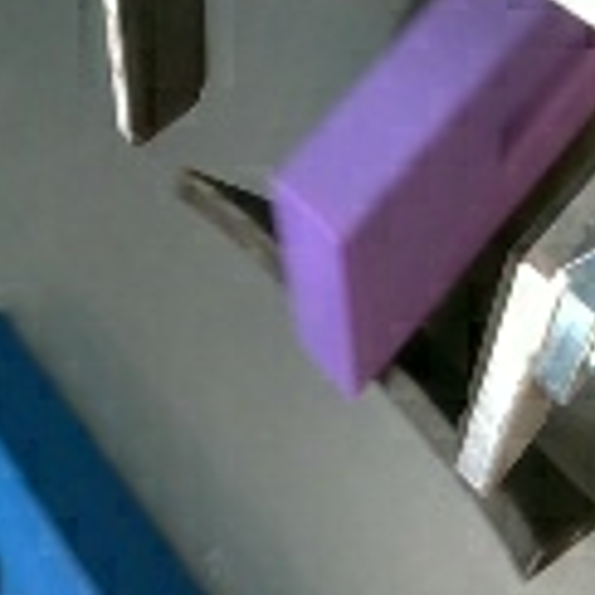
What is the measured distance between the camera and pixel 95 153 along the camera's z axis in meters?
0.339

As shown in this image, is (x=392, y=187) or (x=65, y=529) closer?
(x=392, y=187)

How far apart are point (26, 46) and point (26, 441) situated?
0.150 metres

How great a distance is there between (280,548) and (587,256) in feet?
0.640

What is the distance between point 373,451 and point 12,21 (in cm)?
24.2

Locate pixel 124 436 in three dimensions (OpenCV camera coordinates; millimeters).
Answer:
(-74, 45, 320)

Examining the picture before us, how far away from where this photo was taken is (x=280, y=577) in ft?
0.905

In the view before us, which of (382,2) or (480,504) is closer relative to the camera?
(480,504)

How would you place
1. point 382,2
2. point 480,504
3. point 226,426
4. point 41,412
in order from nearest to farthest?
point 480,504 < point 382,2 < point 226,426 < point 41,412

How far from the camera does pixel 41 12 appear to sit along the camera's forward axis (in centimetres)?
36.3

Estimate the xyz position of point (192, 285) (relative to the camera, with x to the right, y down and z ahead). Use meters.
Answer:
(-0.042, -0.003, 0.305)

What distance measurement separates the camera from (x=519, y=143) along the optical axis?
195mm

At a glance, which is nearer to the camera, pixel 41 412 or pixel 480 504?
pixel 480 504

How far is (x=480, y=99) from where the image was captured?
16.6cm

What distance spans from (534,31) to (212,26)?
6.52 inches

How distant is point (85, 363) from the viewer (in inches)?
13.16

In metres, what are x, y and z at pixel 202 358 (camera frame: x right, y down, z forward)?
(-0.038, 0.018, 0.301)

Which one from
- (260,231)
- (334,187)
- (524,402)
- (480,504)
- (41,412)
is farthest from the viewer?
(41,412)

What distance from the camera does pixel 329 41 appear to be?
0.281 meters

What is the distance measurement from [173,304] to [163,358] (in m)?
0.017

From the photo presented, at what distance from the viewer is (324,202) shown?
0.154 meters

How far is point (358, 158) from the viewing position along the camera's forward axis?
0.158 metres
